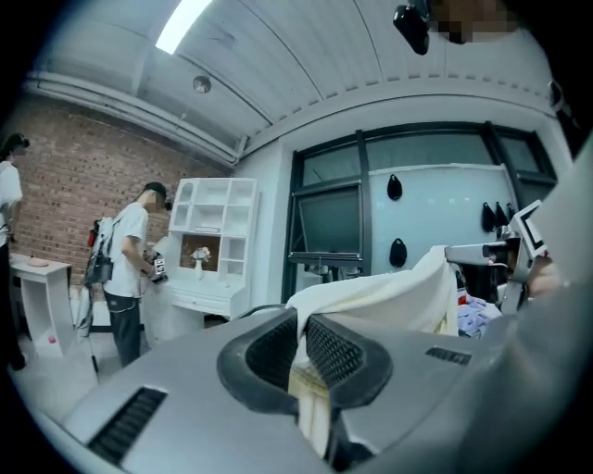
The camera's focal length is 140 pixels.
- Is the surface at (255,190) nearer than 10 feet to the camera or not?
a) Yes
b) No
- a) Yes
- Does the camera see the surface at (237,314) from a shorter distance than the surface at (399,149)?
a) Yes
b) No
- a) Yes
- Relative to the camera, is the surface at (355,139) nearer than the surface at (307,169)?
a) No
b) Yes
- b) Yes
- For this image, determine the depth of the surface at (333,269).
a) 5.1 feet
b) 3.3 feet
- a) 5.1 feet
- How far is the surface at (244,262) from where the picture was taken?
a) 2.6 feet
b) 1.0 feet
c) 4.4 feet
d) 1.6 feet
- c) 4.4 feet
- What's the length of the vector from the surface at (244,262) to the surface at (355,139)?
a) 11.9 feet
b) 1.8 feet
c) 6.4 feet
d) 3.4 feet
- c) 6.4 feet
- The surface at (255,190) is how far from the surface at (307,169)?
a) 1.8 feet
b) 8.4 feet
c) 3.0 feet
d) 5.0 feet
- c) 3.0 feet
